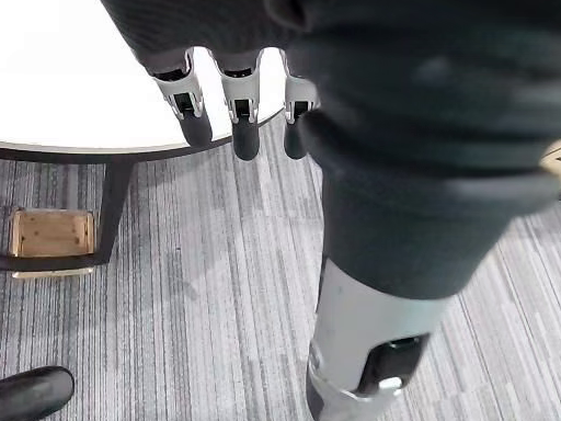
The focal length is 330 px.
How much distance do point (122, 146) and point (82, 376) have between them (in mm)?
441

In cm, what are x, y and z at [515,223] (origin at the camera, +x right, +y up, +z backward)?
(92.6, -5.2, -130.7)

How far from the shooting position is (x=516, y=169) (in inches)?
2.29

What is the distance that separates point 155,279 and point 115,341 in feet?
0.41

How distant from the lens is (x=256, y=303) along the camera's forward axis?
69.0 centimetres

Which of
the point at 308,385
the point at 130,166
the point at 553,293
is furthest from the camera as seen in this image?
the point at 553,293

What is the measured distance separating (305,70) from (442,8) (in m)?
0.03

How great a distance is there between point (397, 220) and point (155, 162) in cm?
70.9

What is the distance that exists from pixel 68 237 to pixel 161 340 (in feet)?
0.80

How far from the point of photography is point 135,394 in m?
0.54

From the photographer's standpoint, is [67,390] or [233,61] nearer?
[233,61]

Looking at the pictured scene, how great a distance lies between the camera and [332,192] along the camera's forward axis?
6.9 cm

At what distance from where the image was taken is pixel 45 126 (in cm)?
24.7

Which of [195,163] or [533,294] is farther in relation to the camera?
[533,294]

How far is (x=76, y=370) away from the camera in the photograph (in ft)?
1.69

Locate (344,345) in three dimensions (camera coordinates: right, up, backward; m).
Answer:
(0.017, -0.035, -0.083)

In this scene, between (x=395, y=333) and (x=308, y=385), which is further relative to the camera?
(x=308, y=385)

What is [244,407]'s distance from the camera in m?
0.60

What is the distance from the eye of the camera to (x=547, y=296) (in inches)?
48.80

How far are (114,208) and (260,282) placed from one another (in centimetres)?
38.6

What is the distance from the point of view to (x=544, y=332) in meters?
1.15

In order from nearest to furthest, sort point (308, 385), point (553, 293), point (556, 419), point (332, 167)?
point (332, 167) → point (308, 385) → point (556, 419) → point (553, 293)

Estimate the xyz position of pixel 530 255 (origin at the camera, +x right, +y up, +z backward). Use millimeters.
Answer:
(968, -178, -1274)
